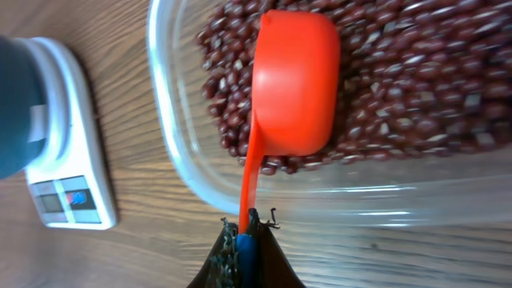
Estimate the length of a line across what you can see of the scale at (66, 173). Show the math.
True size ≈ 21.3 cm
Edge pixels: (36, 37), (77, 228)
Size in pixels = √((77 - 36)² + (228 - 37)²) = 195 px
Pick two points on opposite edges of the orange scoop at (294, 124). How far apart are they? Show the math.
True size ≈ 3.3 cm
Edge pixels: (251, 120), (331, 128)
Size in pixels = √((331 - 251)² + (128 - 120)²) = 80 px
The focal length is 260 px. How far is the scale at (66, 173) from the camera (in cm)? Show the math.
Depth = focal length × true size / size in pixels = 260 × 21.3 / 195 = 28.4 cm
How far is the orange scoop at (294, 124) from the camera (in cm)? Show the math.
Depth = focal length × true size / size in pixels = 260 × 3.3 / 80 = 10.7 cm
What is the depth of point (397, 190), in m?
0.142
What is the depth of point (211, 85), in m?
0.139
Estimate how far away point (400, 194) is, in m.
0.142
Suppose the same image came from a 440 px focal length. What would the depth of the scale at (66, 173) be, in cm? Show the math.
Depth = focal length × true size / size in pixels = 440 × 21.3 / 195 = 48.1 cm
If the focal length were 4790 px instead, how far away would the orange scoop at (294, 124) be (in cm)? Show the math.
Depth = focal length × true size / size in pixels = 4790 × 3.3 / 80 = 197.6 cm
